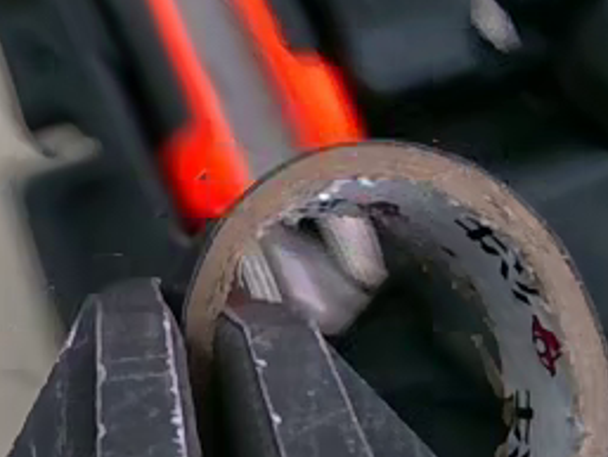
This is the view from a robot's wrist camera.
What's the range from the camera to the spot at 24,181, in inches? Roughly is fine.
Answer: 5 in
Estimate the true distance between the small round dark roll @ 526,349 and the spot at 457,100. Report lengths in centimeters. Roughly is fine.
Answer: 6 cm
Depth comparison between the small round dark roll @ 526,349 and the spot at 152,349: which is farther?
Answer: The small round dark roll @ 526,349
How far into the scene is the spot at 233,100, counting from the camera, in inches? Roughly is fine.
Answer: 6 in
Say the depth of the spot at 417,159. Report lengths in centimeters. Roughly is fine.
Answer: 10 cm
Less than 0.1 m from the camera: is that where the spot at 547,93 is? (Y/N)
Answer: N
